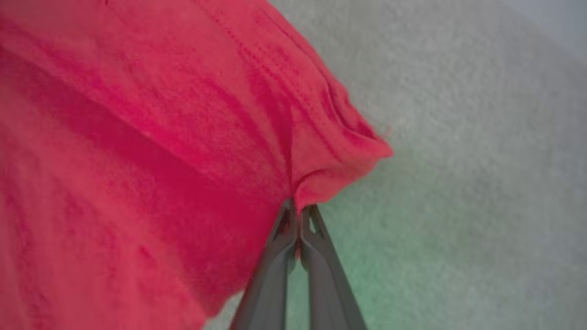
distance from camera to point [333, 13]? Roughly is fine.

111mm

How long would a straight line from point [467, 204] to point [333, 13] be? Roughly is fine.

117mm

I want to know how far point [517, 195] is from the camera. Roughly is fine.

116mm

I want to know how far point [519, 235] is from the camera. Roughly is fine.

115mm

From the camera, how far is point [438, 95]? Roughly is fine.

114mm

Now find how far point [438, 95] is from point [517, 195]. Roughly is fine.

69mm

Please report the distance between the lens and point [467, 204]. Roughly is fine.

112mm

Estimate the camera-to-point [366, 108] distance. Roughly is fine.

109mm

